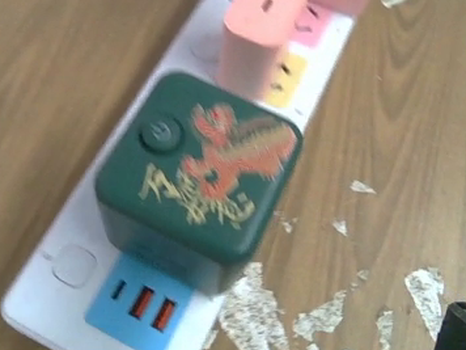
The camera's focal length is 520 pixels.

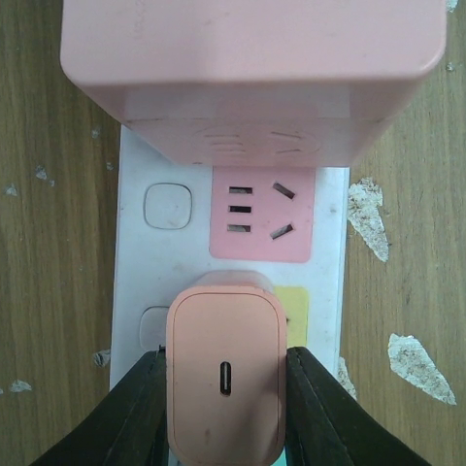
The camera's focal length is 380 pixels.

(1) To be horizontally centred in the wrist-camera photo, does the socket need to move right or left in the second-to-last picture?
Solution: right
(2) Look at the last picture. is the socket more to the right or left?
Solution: left
